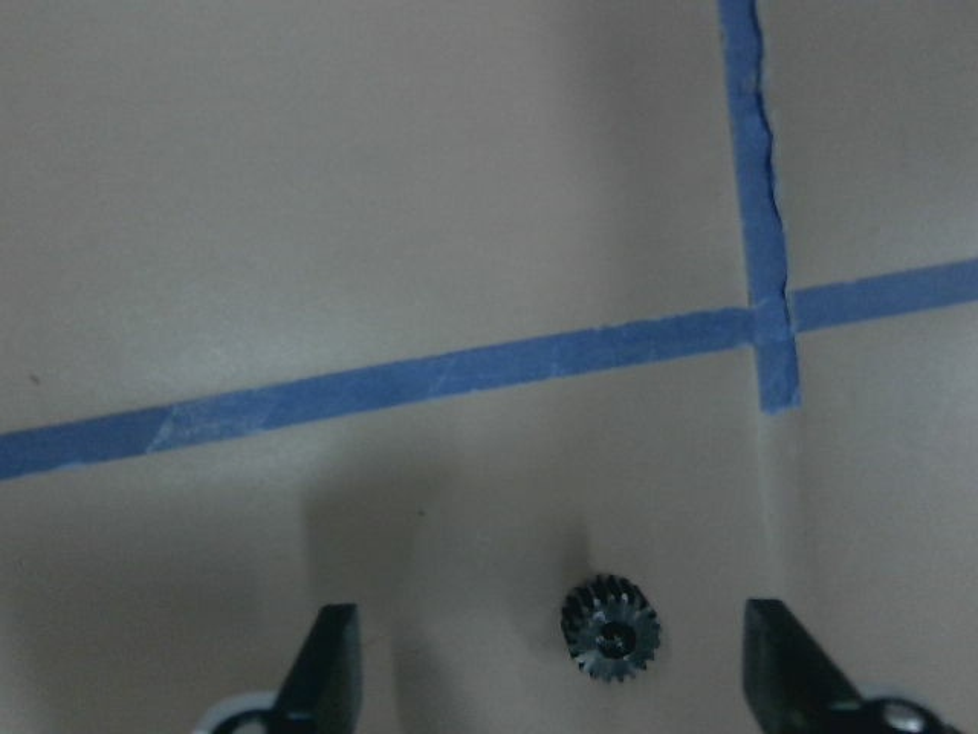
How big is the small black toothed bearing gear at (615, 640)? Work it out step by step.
Physical span ≈ 2.3 cm
Edge pixels: (587, 583), (633, 675)
Apparent span = √((633 − 587)² + (675 − 583)²) = 103 px
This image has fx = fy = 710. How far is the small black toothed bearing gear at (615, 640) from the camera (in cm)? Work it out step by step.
Depth = focal length × physical span / apparent span = 710 × 2.3 / 103 = 15.9 cm
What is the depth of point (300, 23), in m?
0.149
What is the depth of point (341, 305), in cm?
15.7
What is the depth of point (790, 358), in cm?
16.7
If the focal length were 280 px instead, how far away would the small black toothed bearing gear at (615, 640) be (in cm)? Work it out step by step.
Depth = focal length × physical span / apparent span = 280 × 2.3 / 103 = 6.3 cm
